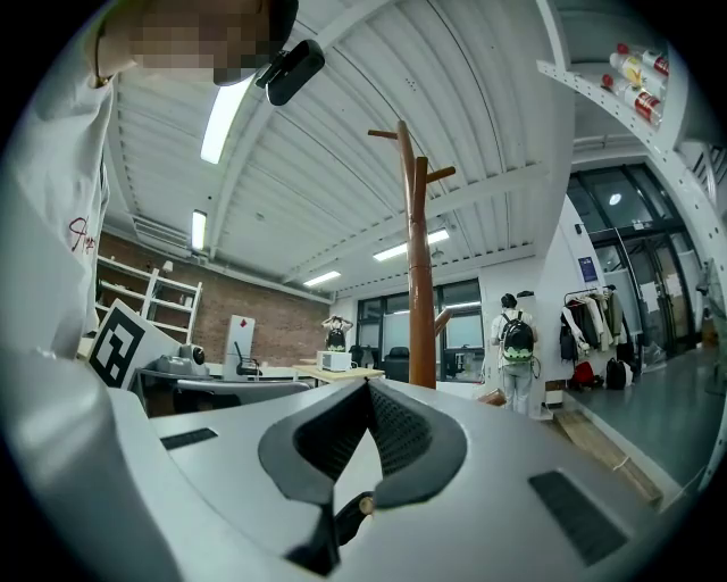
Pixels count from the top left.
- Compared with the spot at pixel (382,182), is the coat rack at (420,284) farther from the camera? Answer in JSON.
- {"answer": false}
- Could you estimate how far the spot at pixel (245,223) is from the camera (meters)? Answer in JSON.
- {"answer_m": 2.44}
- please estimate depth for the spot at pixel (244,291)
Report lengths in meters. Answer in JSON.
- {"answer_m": 3.80}
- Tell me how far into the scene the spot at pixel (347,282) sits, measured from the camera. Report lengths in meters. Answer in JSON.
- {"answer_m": 4.91}
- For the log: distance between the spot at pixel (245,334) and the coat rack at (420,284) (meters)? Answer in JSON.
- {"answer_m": 4.05}
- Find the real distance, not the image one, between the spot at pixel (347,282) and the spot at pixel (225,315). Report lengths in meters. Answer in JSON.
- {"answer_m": 3.28}
